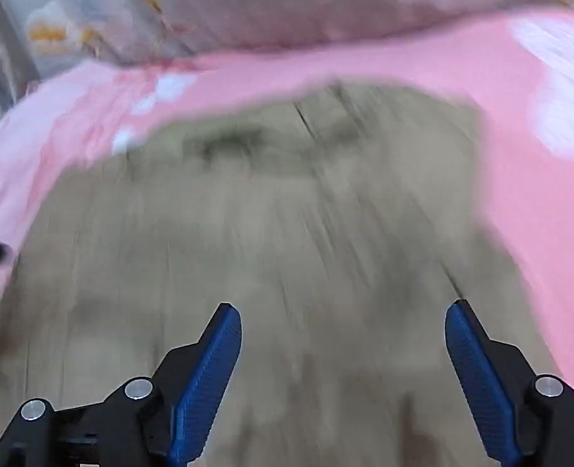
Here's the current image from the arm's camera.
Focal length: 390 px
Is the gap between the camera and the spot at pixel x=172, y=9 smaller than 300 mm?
no
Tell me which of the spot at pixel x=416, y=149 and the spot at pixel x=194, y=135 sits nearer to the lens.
spot at pixel x=416, y=149
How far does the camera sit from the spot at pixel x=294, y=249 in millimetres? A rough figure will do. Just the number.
264
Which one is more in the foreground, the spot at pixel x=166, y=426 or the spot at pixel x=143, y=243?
spot at pixel x=166, y=426
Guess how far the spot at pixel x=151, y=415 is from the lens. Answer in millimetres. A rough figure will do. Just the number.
73
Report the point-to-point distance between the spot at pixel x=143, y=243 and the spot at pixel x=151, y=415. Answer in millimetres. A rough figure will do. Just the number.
264
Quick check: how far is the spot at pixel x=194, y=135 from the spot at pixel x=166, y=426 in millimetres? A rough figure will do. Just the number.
396
